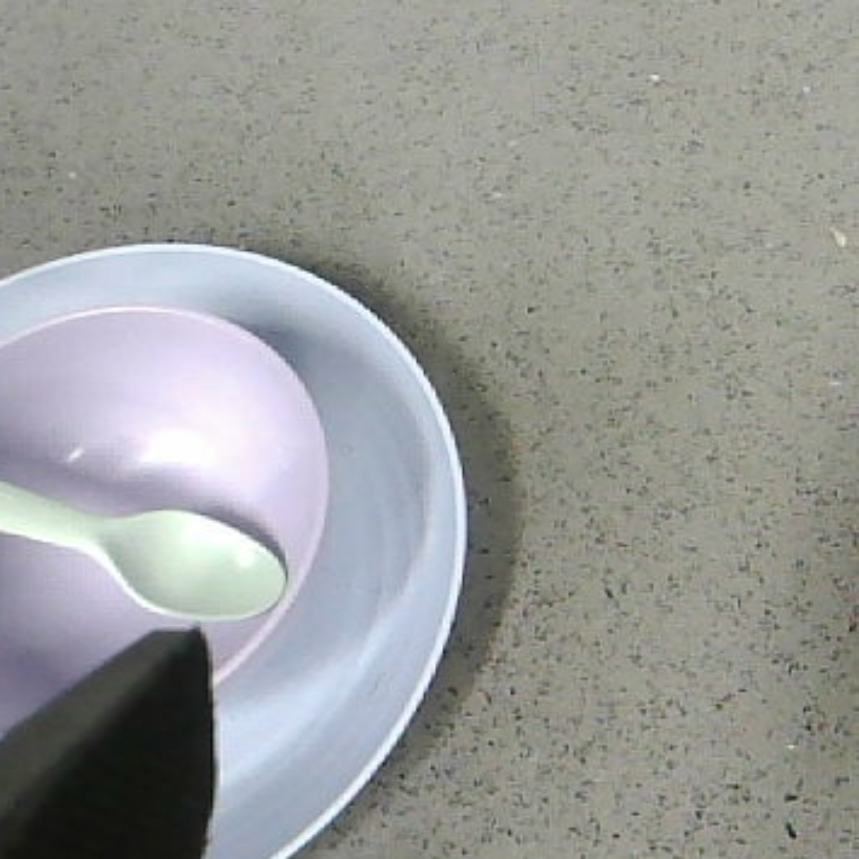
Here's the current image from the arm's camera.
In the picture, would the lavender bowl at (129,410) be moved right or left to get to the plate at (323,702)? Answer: Right
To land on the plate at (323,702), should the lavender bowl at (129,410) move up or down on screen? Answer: Down
